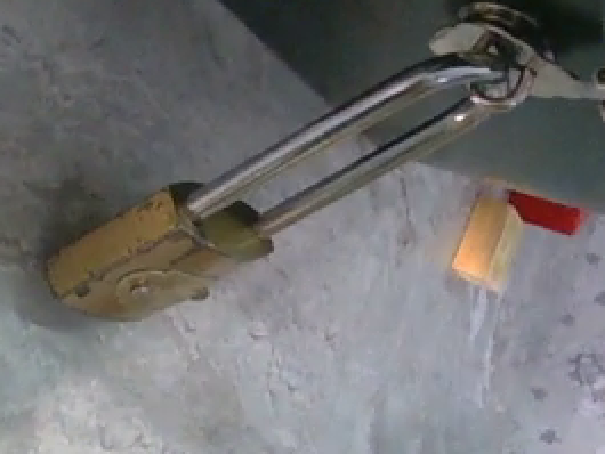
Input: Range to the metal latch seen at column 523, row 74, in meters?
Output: It's 0.12 m away.
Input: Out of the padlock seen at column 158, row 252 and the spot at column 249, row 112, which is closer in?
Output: I'd say the padlock seen at column 158, row 252.
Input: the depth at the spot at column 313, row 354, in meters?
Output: Roughly 0.25 m.
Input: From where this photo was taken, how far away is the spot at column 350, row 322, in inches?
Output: 11 in, roughly.
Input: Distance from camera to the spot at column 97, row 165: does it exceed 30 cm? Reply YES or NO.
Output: NO
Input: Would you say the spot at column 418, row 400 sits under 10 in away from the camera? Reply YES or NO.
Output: NO
